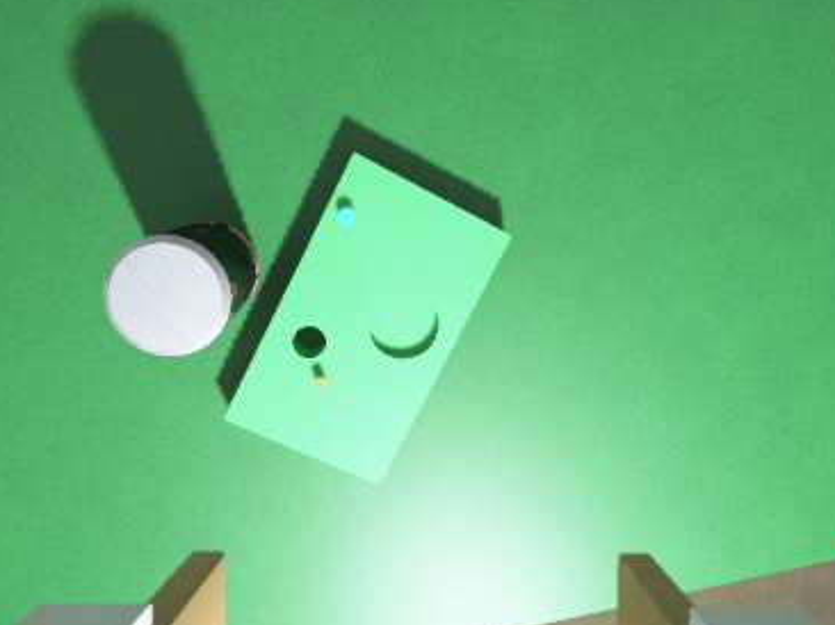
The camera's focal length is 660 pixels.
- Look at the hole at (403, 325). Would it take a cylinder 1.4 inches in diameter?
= yes
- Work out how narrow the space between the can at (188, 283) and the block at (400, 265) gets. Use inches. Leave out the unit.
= 0.8
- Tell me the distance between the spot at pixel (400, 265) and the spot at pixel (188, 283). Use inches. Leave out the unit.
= 6.1
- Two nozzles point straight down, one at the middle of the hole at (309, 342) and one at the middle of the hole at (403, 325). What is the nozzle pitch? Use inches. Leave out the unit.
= 2.7
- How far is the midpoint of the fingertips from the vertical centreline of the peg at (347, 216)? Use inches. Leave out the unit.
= 2.4
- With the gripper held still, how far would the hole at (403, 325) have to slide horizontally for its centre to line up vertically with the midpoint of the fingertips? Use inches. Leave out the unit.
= 1.1
